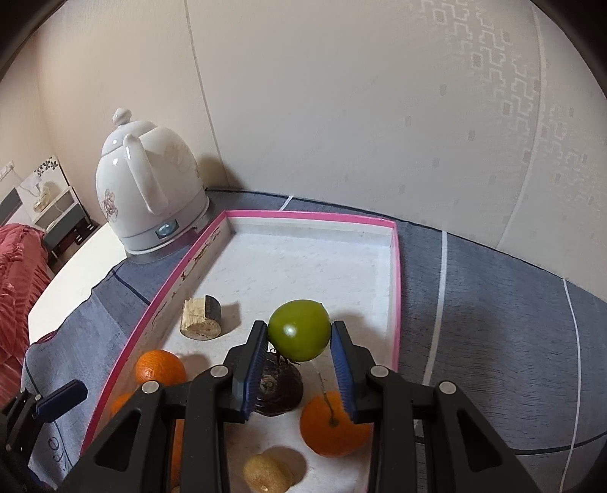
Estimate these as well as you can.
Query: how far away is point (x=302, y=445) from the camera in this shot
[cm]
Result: 11.0 cm
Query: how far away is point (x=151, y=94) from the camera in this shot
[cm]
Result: 26.1 cm
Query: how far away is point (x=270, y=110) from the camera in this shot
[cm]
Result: 22.8 cm
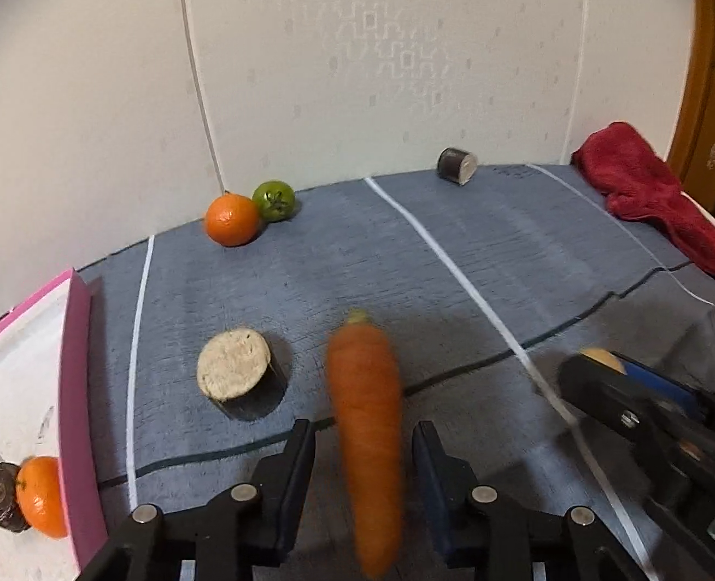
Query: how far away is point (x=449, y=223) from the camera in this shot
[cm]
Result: 23.8 cm
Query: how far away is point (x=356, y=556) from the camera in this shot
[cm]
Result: 9.1 cm
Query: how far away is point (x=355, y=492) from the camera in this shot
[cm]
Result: 9.7 cm
